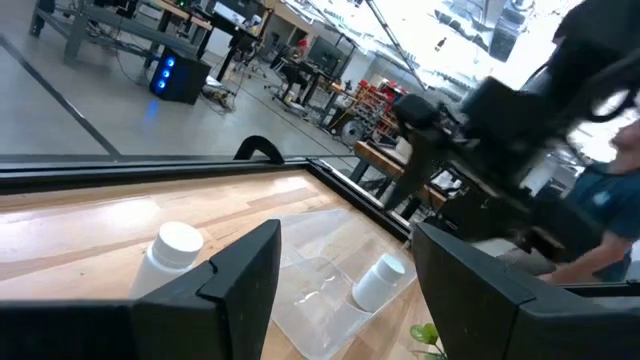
the bottle at (172, 253) left or right of hand = left
gripper approach offset of the bottle at (172, 253) = 4.7 inches
